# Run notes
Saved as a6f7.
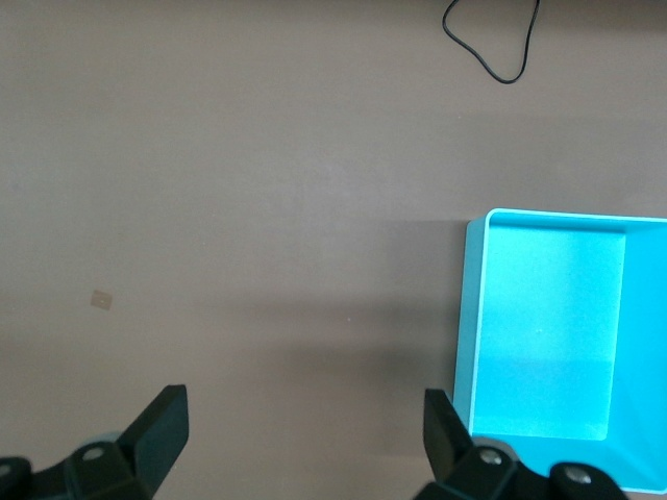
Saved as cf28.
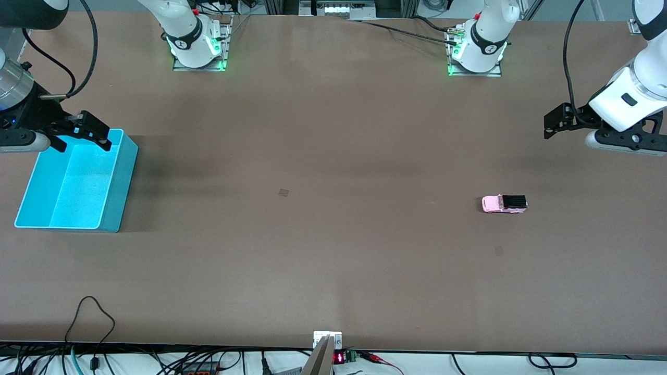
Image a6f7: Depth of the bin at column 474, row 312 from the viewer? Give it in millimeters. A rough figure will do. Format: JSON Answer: {"answer_mm": 478}
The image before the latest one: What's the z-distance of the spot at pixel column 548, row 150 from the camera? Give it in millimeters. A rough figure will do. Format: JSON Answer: {"answer_mm": 544}
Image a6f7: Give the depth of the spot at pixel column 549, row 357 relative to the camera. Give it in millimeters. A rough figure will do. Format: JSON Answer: {"answer_mm": 554}
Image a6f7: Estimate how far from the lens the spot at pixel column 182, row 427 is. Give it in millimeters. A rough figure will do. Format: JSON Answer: {"answer_mm": 148}
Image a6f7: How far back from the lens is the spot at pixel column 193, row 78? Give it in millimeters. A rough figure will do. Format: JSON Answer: {"answer_mm": 549}
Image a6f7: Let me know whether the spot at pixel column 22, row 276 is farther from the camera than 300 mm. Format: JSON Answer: {"answer": true}
